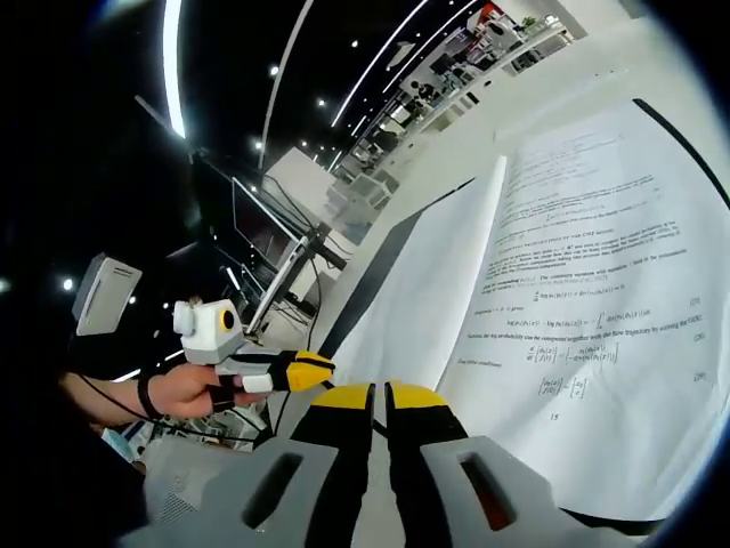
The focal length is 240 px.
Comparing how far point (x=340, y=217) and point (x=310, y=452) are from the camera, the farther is point (x=340, y=217).
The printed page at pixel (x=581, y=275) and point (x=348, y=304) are 35 cm apart.
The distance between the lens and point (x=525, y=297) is 11 cm.
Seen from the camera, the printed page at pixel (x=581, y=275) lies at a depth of 9 cm.
